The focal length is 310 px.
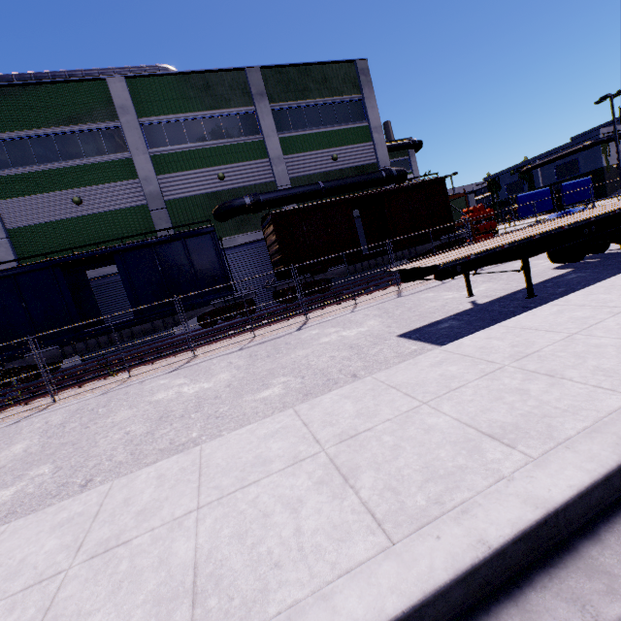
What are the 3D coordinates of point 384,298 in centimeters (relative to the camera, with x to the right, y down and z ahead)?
(292, -48, 1223)

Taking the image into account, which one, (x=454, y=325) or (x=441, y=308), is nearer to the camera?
(x=454, y=325)

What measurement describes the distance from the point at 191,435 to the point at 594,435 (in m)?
5.37

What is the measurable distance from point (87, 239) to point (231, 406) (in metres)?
16.9

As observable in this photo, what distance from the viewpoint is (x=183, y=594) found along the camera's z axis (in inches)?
78.7

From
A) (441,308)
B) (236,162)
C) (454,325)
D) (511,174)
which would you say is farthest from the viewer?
(511,174)

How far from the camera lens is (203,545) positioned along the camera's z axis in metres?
2.35

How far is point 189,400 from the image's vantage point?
732 centimetres

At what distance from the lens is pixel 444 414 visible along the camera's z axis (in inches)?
125

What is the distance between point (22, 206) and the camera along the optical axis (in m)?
16.6

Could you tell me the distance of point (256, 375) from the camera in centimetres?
788

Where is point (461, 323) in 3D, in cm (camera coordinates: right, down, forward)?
(365, 32, 752)

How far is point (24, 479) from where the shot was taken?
548 cm

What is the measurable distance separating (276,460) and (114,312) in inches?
748

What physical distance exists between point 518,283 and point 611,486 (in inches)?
371

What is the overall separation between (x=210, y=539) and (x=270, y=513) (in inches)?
18.9

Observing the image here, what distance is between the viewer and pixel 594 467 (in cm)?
207

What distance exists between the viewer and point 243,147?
65.7 ft

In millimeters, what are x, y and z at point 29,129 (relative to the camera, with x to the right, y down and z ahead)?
(-14984, -9653, 16562)

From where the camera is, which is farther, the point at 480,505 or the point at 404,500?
the point at 404,500

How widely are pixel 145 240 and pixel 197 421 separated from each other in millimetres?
10888

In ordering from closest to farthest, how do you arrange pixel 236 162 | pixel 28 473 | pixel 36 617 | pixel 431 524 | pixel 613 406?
1. pixel 431 524
2. pixel 36 617
3. pixel 613 406
4. pixel 28 473
5. pixel 236 162

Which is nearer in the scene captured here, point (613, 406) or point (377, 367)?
point (613, 406)
